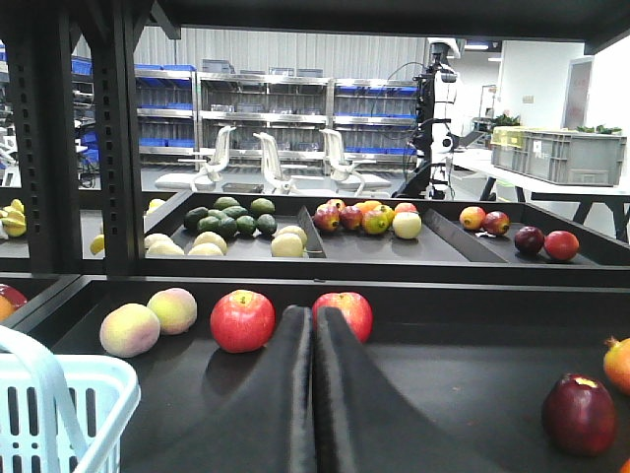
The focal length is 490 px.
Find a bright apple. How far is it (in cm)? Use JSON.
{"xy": [243, 314], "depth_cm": 71.5}
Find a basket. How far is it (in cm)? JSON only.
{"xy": [42, 383], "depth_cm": 26.1}
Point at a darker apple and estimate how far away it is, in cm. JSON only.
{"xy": [561, 243], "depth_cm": 120.5}
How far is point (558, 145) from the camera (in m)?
2.095
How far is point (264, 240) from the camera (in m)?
1.334
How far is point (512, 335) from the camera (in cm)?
83.7
